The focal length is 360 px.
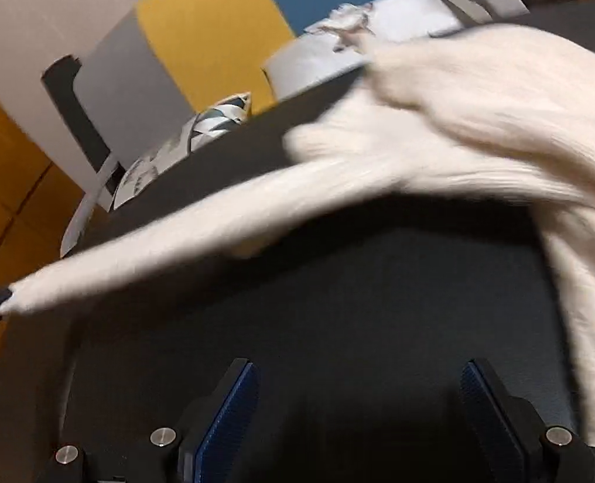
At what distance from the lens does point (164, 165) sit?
93.2cm

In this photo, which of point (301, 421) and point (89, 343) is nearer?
point (301, 421)

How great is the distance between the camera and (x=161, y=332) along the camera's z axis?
32.5 centimetres

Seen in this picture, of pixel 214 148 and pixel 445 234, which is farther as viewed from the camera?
pixel 214 148

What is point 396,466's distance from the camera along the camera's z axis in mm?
146

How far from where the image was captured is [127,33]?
999 mm

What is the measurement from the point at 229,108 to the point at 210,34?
0.28 m

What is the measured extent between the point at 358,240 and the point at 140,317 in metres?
0.26

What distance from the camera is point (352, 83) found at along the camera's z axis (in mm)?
438

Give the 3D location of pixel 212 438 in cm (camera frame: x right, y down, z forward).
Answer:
(-2.3, 4.7, 7.8)

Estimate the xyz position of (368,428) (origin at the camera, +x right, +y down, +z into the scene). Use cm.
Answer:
(3.4, 9.6, 16.6)

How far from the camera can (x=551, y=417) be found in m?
0.12

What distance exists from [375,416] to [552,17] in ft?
1.63

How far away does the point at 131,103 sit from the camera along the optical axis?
3.730ft

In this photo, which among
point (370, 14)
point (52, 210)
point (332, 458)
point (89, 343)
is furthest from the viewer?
point (52, 210)

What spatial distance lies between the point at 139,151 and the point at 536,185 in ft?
4.38

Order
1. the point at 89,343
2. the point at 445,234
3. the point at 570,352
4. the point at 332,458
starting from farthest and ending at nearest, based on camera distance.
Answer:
the point at 89,343
the point at 445,234
the point at 332,458
the point at 570,352

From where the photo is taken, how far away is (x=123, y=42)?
1.02 meters

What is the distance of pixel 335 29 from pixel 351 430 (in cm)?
92.7

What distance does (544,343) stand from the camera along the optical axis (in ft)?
0.45

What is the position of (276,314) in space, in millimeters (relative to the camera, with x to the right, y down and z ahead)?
(-16, 51, 251)

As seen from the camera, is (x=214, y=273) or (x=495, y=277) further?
(x=214, y=273)

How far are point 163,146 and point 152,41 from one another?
0.38m
